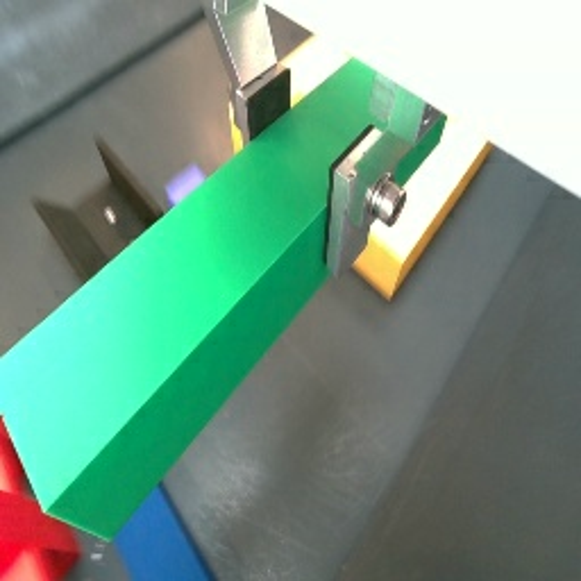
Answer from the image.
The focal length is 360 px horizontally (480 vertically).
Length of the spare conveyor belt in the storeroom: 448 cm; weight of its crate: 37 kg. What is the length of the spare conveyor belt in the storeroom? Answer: The spare conveyor belt is 448 cm long.
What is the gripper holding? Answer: It is holding a long green block.
Tell me the distance from the viewpoint to the point at column 539, row 339. Measure in centimetres. Answer: 28.4 cm
Check whether the point at column 173, row 57 lies at a greater depth than the point at column 418, row 468. Return a boolean. Answer: true
Which is more close to camera, the point at column 105, row 98 or the bar at column 420, row 216? Answer: the bar at column 420, row 216
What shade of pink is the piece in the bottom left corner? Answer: It isn't pink; it's red.
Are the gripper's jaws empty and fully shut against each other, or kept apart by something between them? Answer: The jaws are kept apart by something between them.
